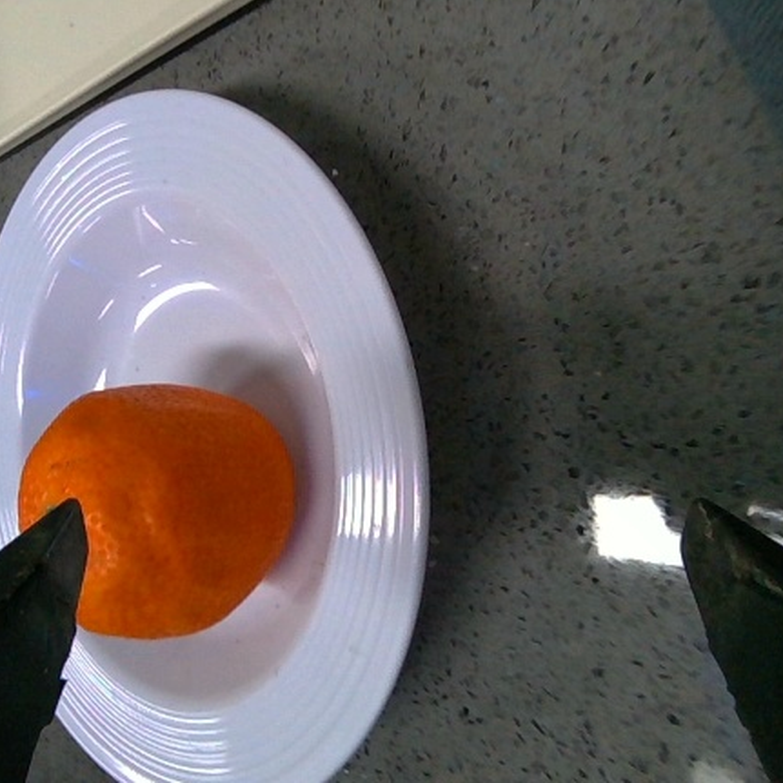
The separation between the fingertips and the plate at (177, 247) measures 15.8 cm.
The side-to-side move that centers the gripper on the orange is 4.0 cm left.
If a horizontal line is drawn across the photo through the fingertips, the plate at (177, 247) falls above it.
